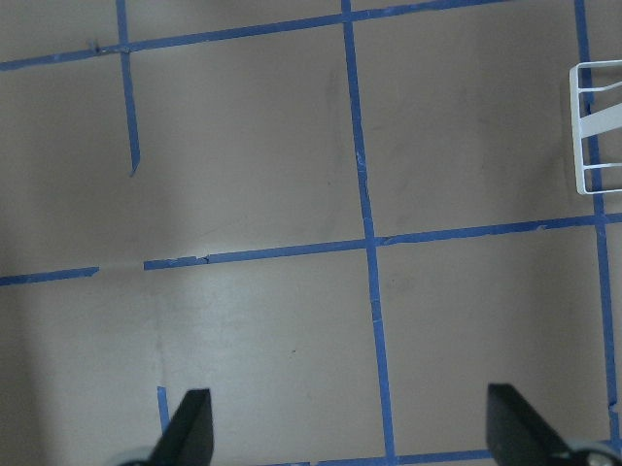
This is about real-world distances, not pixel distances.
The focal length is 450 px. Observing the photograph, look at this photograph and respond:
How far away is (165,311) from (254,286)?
0.103 m

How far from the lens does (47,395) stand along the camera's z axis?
51.5 centimetres

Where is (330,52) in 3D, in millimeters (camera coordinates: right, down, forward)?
(19, -191, 478)

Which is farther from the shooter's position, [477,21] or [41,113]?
[41,113]

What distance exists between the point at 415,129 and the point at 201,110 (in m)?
0.230

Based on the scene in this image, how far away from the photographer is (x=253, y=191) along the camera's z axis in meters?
0.490

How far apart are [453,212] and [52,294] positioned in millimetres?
452

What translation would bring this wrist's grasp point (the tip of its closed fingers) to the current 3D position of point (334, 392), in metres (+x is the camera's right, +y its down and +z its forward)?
(0.012, 0.117, 0.334)

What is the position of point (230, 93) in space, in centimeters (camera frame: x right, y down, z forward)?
(-8.8, -15.0, 48.7)

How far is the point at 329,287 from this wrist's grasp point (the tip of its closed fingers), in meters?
0.329

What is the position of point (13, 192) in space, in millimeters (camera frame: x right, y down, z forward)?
(-337, -46, 506)

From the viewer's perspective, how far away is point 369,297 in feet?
1.598

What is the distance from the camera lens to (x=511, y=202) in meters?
0.474

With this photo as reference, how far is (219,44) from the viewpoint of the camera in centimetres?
48.5

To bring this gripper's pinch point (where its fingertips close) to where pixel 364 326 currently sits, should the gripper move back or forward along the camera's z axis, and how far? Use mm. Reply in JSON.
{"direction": "forward", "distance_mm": 329}

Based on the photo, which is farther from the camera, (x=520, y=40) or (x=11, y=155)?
(x=11, y=155)

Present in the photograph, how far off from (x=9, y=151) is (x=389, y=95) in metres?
0.425

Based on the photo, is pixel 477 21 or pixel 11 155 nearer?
pixel 477 21

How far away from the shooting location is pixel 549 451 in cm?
10.9

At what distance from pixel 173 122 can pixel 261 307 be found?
0.732ft

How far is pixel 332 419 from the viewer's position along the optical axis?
1.626 ft

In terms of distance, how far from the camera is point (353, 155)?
482 millimetres

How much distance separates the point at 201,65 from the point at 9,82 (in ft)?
0.721

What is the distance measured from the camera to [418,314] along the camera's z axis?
485 millimetres

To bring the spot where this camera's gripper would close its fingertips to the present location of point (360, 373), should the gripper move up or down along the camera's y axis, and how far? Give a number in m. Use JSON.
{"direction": "down", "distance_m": 0.095}
